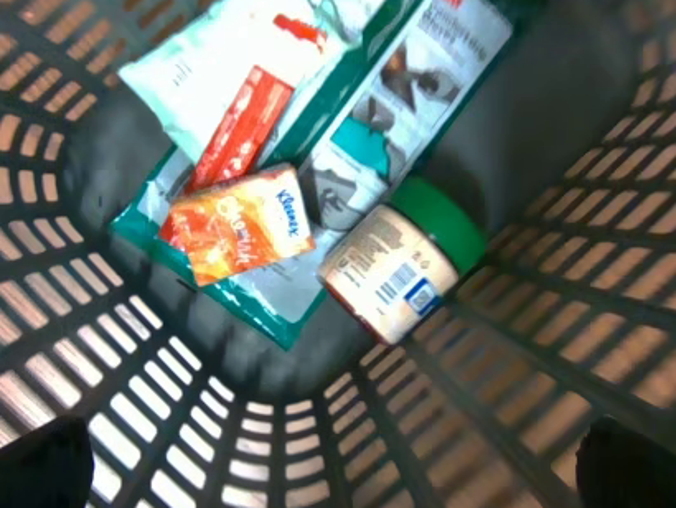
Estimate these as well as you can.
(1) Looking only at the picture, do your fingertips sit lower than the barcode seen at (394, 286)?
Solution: yes
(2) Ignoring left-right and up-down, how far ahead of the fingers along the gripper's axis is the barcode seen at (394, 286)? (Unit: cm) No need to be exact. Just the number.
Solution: 19
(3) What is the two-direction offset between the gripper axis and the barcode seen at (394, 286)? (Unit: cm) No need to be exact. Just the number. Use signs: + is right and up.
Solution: [4, -7]
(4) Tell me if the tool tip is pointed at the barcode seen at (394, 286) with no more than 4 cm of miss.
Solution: no
